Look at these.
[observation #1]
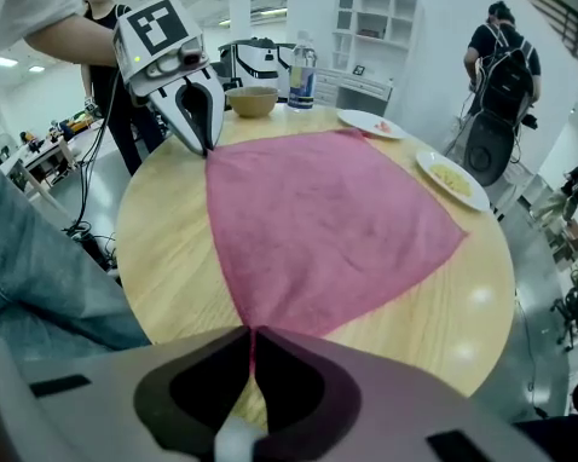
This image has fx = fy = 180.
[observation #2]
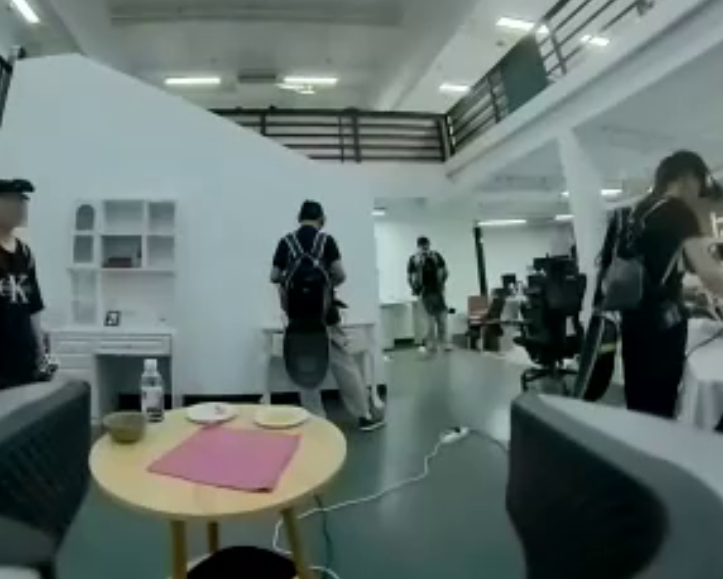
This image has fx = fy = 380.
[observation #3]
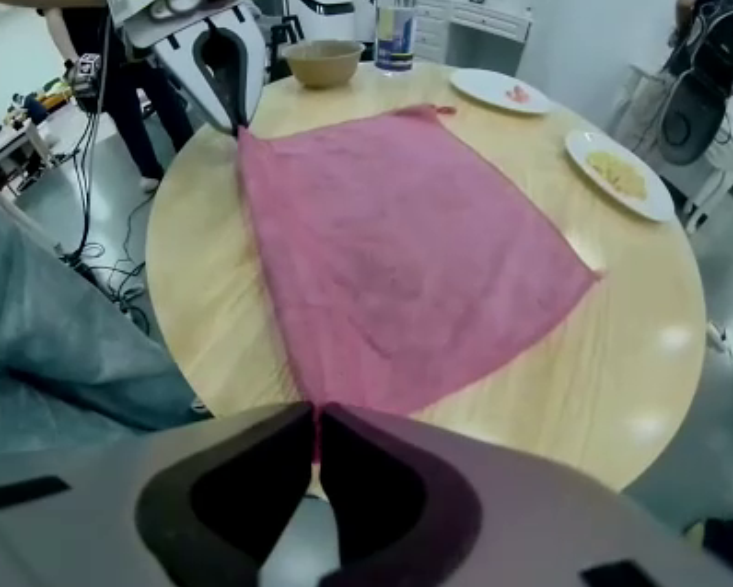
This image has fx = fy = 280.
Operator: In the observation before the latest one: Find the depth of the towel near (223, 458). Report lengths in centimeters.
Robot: 80.0cm
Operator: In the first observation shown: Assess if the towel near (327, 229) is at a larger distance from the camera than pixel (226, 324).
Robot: yes
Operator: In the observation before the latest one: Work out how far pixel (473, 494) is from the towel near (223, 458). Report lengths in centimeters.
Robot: 157.7cm
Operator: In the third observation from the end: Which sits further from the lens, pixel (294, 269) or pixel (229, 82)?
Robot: pixel (229, 82)
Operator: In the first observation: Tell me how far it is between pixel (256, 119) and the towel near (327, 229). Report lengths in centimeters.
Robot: 30.2cm
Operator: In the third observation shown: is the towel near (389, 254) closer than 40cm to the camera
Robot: yes
